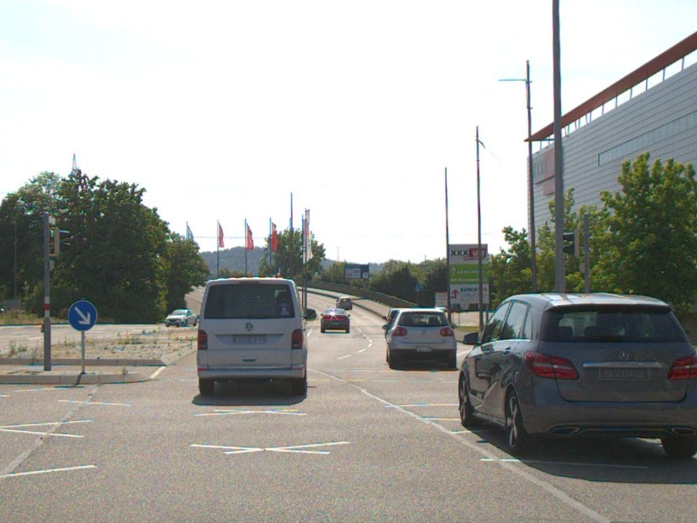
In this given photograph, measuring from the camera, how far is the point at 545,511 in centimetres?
776

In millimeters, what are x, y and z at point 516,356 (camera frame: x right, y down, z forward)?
(1508, 819, 10021)

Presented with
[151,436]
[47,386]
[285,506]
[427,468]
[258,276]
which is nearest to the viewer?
[285,506]

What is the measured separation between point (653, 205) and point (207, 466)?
41468 mm

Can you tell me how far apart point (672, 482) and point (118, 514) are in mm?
4497

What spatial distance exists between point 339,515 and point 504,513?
1191 mm

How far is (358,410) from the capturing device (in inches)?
608

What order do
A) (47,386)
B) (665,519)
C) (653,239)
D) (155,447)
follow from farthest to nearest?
(653,239)
(47,386)
(155,447)
(665,519)

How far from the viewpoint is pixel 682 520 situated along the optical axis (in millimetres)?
7458

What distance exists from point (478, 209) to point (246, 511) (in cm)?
5766

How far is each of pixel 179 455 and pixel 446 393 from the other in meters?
8.76

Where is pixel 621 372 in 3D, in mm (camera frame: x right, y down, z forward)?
(2417, 942, 9927)

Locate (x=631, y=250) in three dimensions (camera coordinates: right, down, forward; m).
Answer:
(11.91, -0.43, 47.30)

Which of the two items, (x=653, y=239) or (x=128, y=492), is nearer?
(x=128, y=492)

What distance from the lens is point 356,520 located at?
290 inches

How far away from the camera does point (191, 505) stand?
8045mm

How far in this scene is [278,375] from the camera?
17400mm

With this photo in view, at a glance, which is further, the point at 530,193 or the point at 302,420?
the point at 530,193

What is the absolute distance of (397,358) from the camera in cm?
2755

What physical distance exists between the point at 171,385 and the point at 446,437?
9.69 m

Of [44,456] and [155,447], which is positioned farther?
[155,447]

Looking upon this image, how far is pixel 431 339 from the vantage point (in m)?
27.4

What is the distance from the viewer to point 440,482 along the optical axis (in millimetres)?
8923
